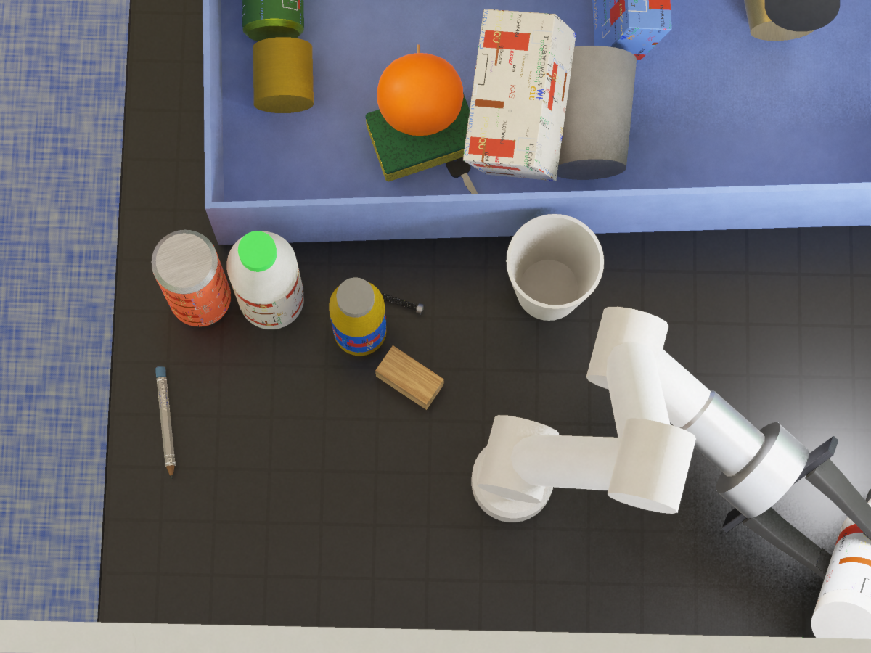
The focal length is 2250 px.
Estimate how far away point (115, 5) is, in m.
2.86
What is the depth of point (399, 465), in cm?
190.0
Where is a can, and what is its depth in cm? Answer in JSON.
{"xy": [191, 278], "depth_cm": 179.6}
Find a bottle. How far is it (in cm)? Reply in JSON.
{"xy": [266, 279], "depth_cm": 179.0}
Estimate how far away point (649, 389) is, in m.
1.69
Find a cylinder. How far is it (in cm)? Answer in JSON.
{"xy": [283, 75], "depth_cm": 191.5}
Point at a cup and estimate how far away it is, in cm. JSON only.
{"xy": [597, 113], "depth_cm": 187.8}
